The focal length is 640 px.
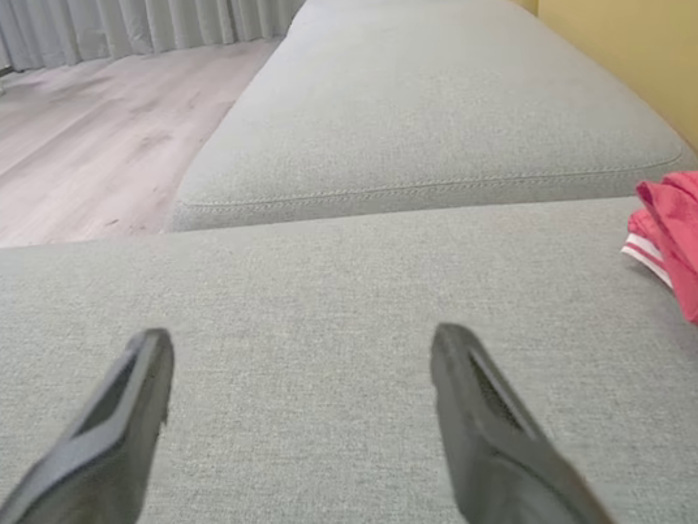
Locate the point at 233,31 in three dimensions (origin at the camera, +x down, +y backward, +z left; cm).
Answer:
(-132.2, -372.6, 66.8)

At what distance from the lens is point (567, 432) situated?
26.2 cm

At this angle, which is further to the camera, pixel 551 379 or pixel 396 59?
pixel 396 59

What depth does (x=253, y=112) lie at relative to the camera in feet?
2.82

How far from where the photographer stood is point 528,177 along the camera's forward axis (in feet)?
2.06

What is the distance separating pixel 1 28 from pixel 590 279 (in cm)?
431.2

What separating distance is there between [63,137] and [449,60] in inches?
73.35

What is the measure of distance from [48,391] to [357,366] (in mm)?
157

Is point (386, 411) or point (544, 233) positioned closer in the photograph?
point (386, 411)

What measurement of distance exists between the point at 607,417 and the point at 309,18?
154.8 cm

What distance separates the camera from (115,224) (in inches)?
59.97

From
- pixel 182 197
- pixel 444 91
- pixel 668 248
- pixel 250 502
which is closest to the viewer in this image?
pixel 250 502

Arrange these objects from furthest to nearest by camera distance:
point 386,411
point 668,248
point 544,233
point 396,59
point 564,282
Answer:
point 396,59, point 544,233, point 564,282, point 668,248, point 386,411

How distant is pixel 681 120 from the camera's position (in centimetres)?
73.8

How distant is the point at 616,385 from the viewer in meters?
0.28

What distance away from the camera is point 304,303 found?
36.0cm

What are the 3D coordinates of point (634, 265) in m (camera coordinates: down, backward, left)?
(0.002, -0.374, -0.159)

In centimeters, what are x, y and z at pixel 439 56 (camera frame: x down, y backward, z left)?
(-28.9, -93.7, -12.6)

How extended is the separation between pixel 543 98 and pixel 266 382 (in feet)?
1.82

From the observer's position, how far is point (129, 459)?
0.08 meters

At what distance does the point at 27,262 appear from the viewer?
0.48 metres

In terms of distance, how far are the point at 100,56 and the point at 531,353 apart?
408.7 cm

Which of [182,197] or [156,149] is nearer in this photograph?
[182,197]
